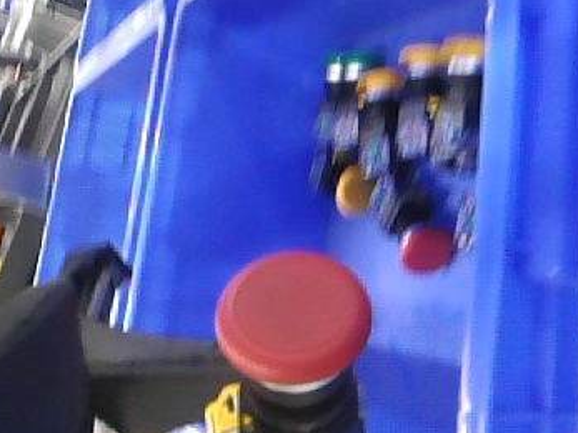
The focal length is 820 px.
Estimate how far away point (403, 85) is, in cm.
58.4
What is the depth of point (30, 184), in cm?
107.4
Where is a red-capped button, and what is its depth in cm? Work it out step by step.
Location: (295, 310)
Opposite edges: (217, 317), (370, 317)
Size in the image = 370 − 217 = 153 px
Real size ≈ 3.7 cm
Depth = focal length × real size / size in the image = 820 × 3.7 / 153 = 19.8 cm
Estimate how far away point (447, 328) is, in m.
0.53
